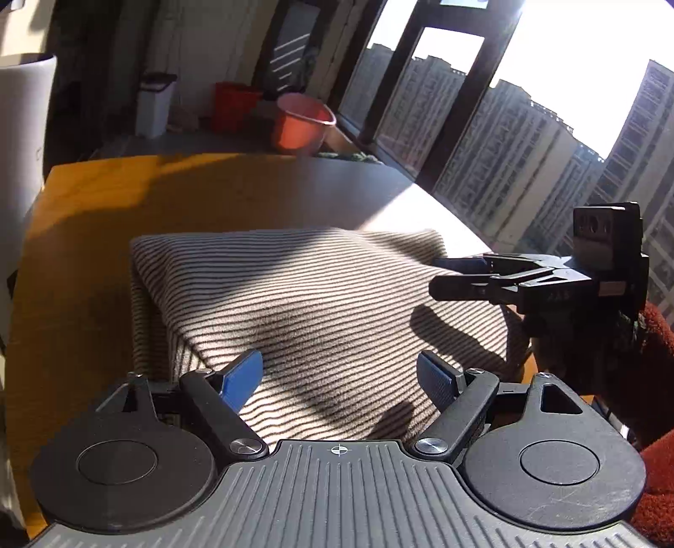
Straight-line distance, the white bin near (x=156, y=106) to the wooden table near (x=93, y=236)? A rough figure will do. Reply in plain English.
Answer: Straight line: 1630 millimetres.
Judging by depth only, is the wooden table near (x=93, y=236) nearer to the viewer than the white bin near (x=156, y=106)? (Y/N)
Answer: Y
Which sits in front relative to the camera, the red bucket near (x=234, y=106) or the point at (x=542, y=180)? Reply in plain English.
Answer: The point at (x=542, y=180) is closest.
Could you figure out which of the pink bucket near (x=301, y=122) and the point at (x=209, y=496) is farther away? Reply in plain English.
Answer: It would be the pink bucket near (x=301, y=122).
So which is further, the point at (x=596, y=304) or the point at (x=328, y=7)? Reply in plain English.
Answer: The point at (x=328, y=7) is further.
